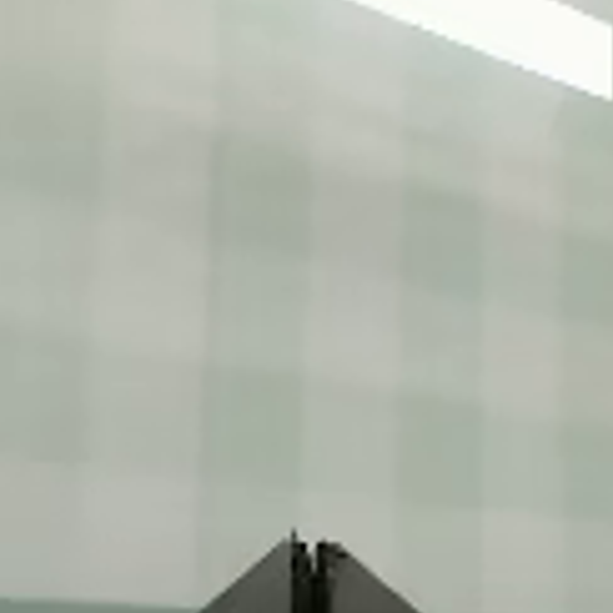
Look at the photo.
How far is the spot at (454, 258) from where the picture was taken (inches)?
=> 18.3 in.
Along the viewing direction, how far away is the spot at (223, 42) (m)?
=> 0.433 m.
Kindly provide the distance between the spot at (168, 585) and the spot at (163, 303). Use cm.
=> 9.1 cm.
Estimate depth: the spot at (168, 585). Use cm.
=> 37.4 cm.
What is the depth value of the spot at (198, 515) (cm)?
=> 38.5 cm.
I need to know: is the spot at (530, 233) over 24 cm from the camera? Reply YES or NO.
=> YES.
